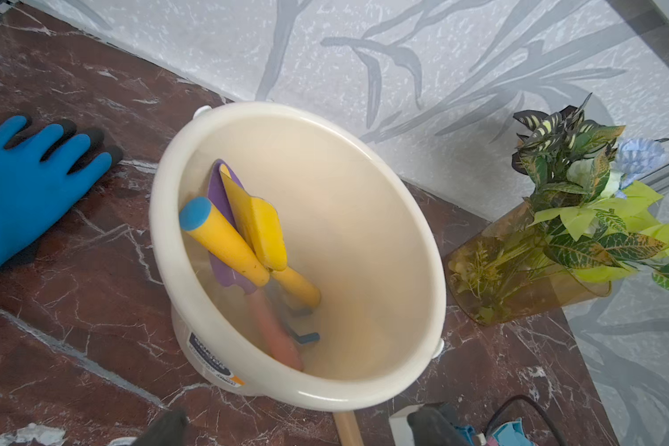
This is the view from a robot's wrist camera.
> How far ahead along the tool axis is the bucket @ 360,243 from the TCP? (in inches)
8.6 inches
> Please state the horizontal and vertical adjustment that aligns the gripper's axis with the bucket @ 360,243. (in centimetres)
6.5 centimetres to the right and 4.0 centimetres down
